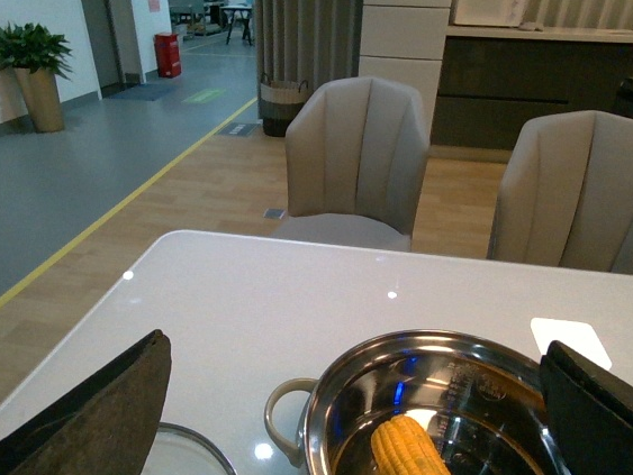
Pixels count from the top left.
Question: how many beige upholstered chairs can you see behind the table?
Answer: There are two beige chairs behind the table.

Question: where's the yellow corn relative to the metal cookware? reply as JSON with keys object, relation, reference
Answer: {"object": "yellow corn", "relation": "in", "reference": "metal pot"}

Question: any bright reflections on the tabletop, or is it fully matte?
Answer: yes, a few bright light reflections

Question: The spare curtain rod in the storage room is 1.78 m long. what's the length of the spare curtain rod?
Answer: The spare curtain rod is 1.78 m long.

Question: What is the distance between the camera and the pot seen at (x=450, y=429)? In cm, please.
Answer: 41.2cm

